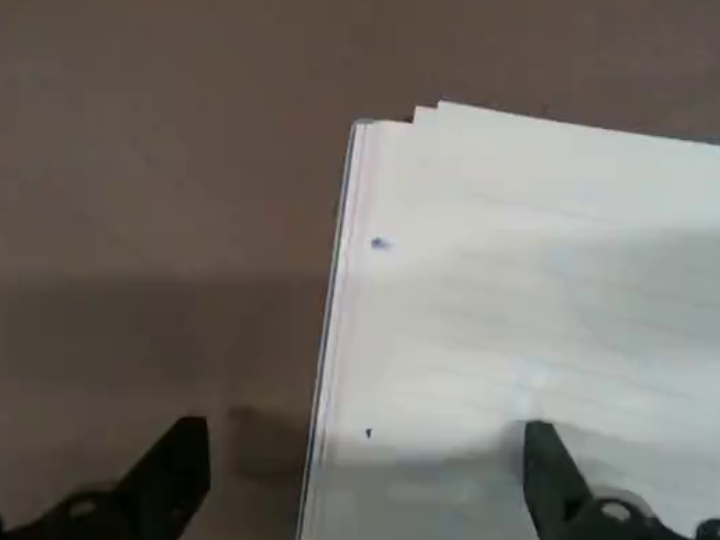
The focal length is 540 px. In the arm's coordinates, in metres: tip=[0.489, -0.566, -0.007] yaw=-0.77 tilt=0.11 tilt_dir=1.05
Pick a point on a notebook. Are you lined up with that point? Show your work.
Notebook: pixel (631, 290)
Going straight down, the gripper lands at: (369, 428)
Offset right in the image ~ 0.071 m
Offset up in the image ~ 0.041 m
Image right, in the arm's axes = (cos(yaw), sin(yaw)) = (cos(-0.77), sin(-0.77)) = (0.718, -0.696)
Image up, in the arm's axes = (-sin(yaw), cos(yaw)) = (0.696, 0.718)
Move = offset right * image right + offset up * image up = 0.071 * (0.718, -0.696) + 0.041 * (0.696, 0.718) = (0.080, -0.020) m
Target = tip + move = (0.489, -0.566) + (0.080, -0.020) = (0.569, -0.586) m
Length of the move = sqrt(0.080**2 + (-0.020)**2) = 0.082 m
Lined up (within 0.02 m)? 0.082 >= 0.02, so no
